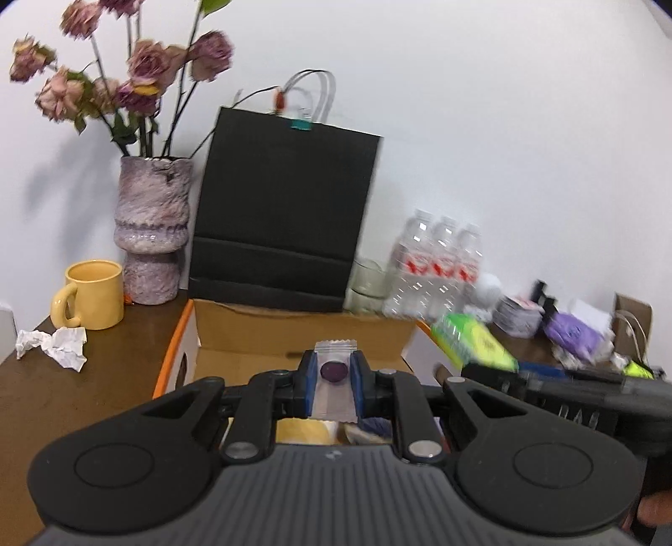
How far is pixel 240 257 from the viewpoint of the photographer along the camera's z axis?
18.04 inches

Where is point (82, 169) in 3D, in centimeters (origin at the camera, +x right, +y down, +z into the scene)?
(-50.1, -22.4, 44.4)

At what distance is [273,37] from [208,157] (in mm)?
274

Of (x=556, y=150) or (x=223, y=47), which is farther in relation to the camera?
(x=556, y=150)

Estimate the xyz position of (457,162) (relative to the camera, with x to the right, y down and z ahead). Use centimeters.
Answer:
(25.4, -24.5, 58.2)

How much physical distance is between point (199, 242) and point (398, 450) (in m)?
0.443

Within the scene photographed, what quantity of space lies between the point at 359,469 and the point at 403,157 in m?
0.592

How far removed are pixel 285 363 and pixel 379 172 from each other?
0.383 meters

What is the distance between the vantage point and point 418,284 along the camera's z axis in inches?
23.86

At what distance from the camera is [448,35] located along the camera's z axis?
0.475 meters

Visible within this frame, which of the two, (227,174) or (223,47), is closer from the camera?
(223,47)

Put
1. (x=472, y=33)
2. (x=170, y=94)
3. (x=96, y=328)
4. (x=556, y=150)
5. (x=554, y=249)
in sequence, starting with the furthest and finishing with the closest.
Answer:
(x=554, y=249)
(x=556, y=150)
(x=472, y=33)
(x=170, y=94)
(x=96, y=328)

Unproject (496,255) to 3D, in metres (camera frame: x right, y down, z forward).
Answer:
(0.386, -0.062, 0.678)

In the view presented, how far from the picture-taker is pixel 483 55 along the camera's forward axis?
49.8 cm

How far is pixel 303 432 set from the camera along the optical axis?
0.227 meters

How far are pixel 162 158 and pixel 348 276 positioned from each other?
34.0 cm

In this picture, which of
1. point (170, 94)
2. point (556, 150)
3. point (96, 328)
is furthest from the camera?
point (556, 150)

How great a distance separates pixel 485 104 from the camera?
1.783 ft

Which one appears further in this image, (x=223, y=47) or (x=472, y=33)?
(x=472, y=33)

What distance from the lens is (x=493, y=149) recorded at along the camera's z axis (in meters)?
0.584

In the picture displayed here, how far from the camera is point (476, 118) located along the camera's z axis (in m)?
0.553

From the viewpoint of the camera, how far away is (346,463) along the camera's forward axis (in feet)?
0.181

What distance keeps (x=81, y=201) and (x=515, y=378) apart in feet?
2.359
